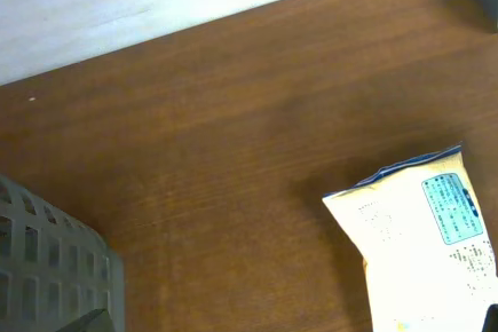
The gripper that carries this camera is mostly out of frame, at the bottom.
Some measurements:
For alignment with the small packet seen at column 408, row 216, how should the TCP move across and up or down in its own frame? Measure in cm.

It's 9.3 centimeters right and 8.5 centimeters down in the gripper's frame.

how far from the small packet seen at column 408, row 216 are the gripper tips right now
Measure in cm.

24.6 centimeters away.

